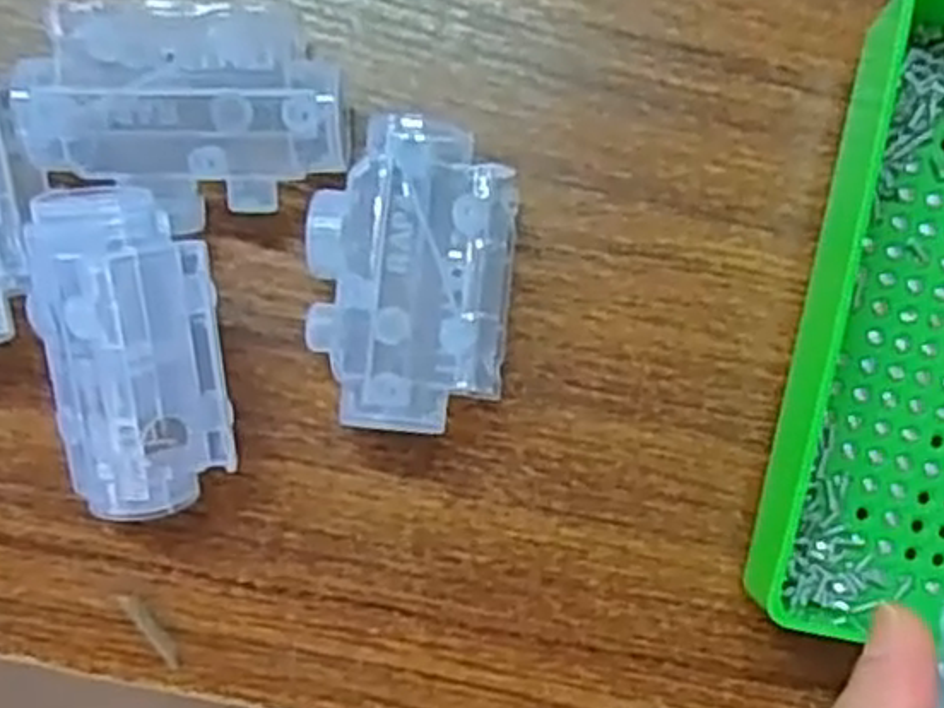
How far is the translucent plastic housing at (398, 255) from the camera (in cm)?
27.3
